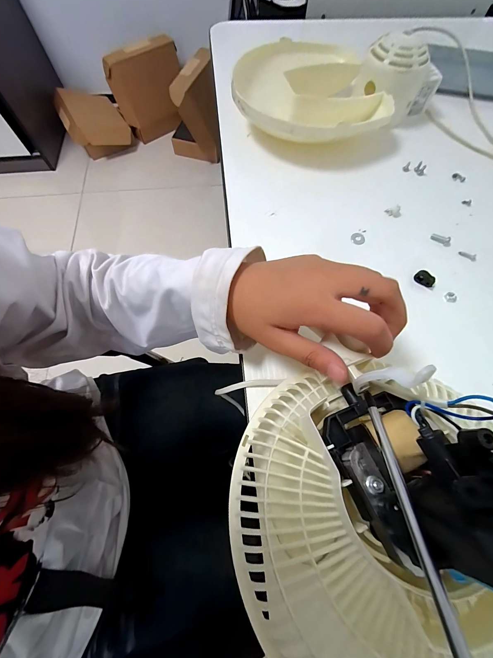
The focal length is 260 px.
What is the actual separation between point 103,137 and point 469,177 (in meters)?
1.570

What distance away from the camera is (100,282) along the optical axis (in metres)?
0.260

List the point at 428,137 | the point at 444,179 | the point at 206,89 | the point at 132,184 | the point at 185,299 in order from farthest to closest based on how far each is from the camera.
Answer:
1. the point at 132,184
2. the point at 206,89
3. the point at 428,137
4. the point at 444,179
5. the point at 185,299

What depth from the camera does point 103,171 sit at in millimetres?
1329

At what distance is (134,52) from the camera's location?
1.110m

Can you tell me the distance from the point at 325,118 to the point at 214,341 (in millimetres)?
336

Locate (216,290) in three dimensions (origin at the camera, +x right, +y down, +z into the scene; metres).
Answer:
(-0.023, -0.029, 0.200)

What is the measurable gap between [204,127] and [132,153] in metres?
0.418

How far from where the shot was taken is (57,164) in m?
1.324

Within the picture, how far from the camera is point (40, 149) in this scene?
125.0 cm

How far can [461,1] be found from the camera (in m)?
0.546

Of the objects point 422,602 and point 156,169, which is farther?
point 156,169

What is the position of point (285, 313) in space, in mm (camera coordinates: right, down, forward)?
(26, -10, 175)

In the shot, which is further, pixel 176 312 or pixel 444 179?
pixel 444 179

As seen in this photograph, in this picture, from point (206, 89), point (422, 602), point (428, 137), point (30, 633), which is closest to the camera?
point (422, 602)

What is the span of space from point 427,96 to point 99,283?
49.8cm

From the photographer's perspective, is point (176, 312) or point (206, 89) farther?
point (206, 89)

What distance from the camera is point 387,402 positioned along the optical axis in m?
0.174

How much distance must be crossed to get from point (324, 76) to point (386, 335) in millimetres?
430

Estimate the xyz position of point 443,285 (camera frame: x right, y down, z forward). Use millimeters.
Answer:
(213, -46, 283)

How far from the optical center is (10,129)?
3.824 feet

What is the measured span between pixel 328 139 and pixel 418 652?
1.436 feet

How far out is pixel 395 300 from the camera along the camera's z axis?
16.6cm
